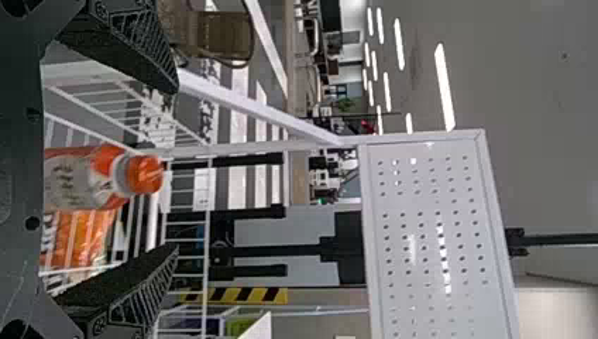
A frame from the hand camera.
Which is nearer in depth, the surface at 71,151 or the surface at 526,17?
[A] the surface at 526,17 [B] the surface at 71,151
B

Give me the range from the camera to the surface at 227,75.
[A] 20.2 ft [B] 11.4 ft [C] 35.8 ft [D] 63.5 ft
B

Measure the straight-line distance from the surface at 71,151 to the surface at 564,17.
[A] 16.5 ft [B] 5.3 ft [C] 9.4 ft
C

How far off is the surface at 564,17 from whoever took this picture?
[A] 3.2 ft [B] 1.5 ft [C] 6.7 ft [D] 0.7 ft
C

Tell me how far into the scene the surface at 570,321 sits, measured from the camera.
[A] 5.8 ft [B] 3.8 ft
A

